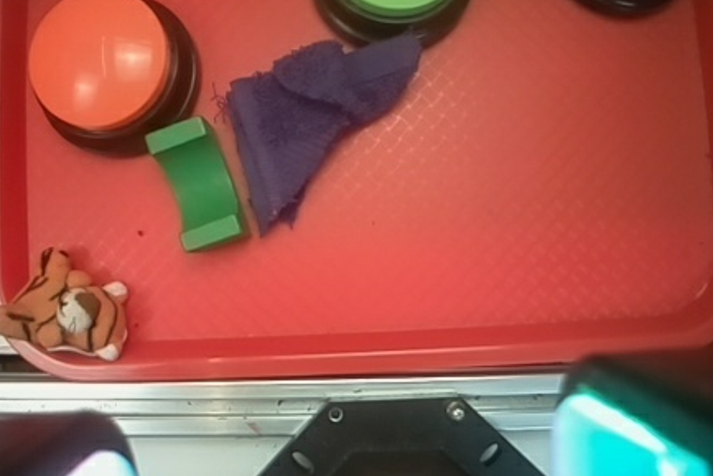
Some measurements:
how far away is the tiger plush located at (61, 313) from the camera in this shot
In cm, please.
25.8
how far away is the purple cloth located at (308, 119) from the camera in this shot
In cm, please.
26.8
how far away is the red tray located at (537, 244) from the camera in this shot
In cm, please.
28.7
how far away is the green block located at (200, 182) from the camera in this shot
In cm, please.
27.1
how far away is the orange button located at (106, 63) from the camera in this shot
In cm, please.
25.1
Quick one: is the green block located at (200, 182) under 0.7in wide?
no
